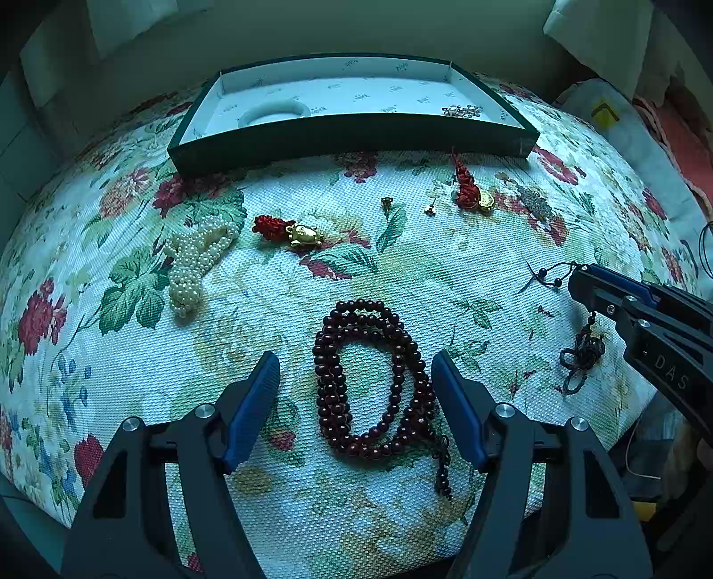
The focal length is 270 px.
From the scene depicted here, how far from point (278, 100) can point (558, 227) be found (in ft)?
0.956

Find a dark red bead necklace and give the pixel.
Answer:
(372, 379)

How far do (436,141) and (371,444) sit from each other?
8.78 inches

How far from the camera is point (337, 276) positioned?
148 mm

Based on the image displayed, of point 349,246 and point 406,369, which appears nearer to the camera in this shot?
point 406,369

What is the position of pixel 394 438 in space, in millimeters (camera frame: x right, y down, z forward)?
(17, 67, 107)

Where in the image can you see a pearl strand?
(196, 263)

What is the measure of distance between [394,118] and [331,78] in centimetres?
19.9

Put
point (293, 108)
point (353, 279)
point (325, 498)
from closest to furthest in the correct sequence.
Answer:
point (325, 498) → point (353, 279) → point (293, 108)

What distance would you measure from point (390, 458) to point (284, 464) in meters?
0.048

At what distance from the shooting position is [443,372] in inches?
3.93

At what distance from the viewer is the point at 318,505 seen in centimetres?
9.3

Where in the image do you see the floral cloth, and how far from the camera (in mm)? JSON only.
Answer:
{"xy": [268, 499], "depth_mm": 92}

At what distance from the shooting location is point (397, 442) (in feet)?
0.338

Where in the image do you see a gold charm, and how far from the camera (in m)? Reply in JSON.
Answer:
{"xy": [290, 232], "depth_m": 0.152}

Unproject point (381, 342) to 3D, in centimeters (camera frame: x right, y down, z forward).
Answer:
(1.2, 2.7, 13.2)

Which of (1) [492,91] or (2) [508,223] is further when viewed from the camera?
(1) [492,91]

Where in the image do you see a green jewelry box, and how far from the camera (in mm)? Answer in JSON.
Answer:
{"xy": [352, 134], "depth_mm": 184}

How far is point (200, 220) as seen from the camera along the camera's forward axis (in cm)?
16.1

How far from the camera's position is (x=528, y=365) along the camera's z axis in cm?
12.8

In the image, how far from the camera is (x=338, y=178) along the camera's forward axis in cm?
18.6

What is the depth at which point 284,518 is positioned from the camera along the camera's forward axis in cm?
8.8

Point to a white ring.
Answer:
[274,109]
